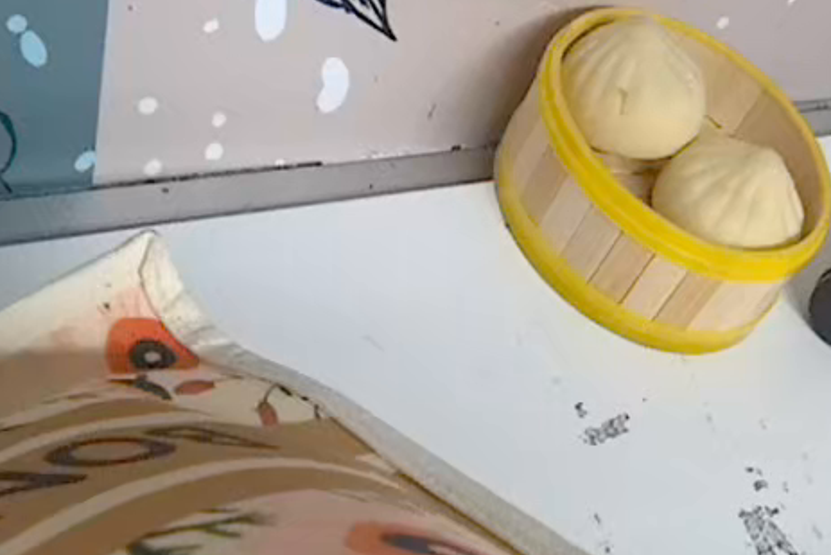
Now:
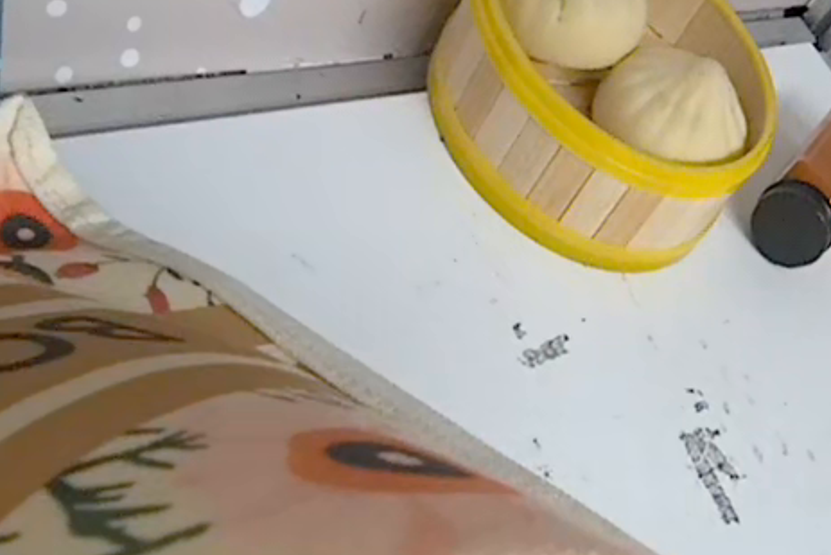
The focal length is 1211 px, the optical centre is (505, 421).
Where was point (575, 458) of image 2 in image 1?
[633, 535]
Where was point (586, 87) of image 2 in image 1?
[646, 175]
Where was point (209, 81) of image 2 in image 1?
[286, 172]
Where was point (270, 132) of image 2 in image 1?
[344, 219]
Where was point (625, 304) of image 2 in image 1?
[684, 384]
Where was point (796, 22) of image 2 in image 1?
out of view
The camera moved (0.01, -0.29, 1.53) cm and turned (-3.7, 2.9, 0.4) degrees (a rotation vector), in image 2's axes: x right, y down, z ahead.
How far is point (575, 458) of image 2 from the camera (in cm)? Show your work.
Same point in image 1: (633, 535)
Lens distortion: small
With the camera's turn undone = (633, 535) rotated by (3.7, -2.9, -0.4) degrees = (571, 455)
Disparity in x = 571 - 575 = -4 px, too small to triangulate
Depth ~ 51.6 cm
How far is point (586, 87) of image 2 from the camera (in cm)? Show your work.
Same point in image 1: (646, 175)
Lens distortion: small, but non-square pixels can throw off triangulation
Depth ~ 58.3 cm
